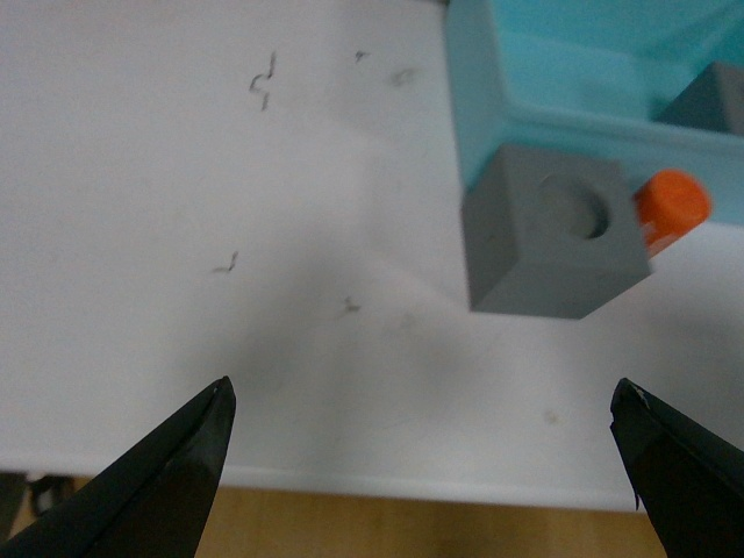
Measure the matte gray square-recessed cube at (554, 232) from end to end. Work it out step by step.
Physical size ≈ 12.1 cm
Endpoints: (463, 225), (641, 239)
Apparent size = √((641 - 463)² + (239 - 225)²) = 179 px
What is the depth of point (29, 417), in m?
0.258
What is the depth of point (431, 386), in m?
0.311
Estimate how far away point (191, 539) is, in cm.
8.3
